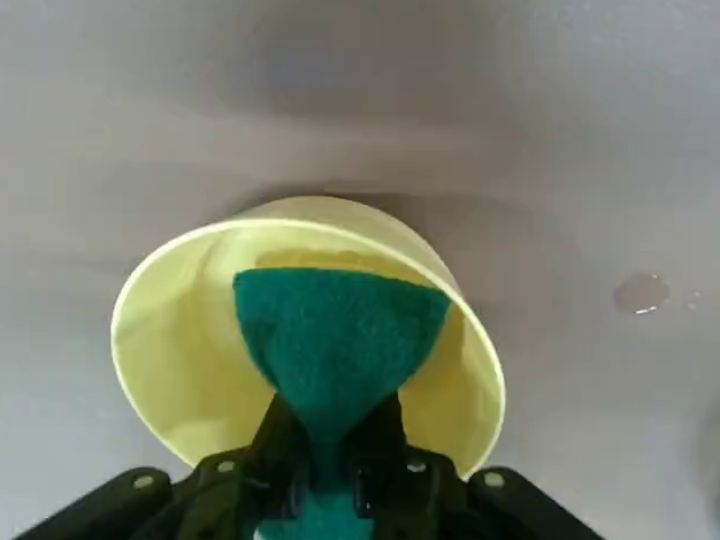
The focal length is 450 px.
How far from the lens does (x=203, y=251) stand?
5.88 inches

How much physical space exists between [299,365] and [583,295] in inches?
4.03

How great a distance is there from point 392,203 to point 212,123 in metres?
0.064

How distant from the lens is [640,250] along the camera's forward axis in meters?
0.145

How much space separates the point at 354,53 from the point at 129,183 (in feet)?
0.300

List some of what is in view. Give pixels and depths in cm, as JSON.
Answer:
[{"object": "sponge", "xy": [338, 344], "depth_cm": 12.4}, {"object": "small yellow dish", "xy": [177, 337], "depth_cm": 15.7}]

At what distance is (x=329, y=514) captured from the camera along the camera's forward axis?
122mm

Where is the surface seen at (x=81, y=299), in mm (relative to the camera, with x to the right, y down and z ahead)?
(-118, 13, 188)

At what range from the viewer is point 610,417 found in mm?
181

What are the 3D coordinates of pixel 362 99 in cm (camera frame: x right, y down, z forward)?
(0.1, -5.1, 13.4)

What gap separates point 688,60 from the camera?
0.117 metres

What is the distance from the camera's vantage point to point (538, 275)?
0.154 meters

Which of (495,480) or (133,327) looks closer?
(495,480)

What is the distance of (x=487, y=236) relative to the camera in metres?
0.150

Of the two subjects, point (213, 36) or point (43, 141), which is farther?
point (43, 141)

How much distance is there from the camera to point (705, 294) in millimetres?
149

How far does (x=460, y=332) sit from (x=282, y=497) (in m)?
0.075

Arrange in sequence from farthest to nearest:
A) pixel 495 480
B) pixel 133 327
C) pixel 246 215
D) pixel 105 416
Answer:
1. pixel 105 416
2. pixel 133 327
3. pixel 246 215
4. pixel 495 480
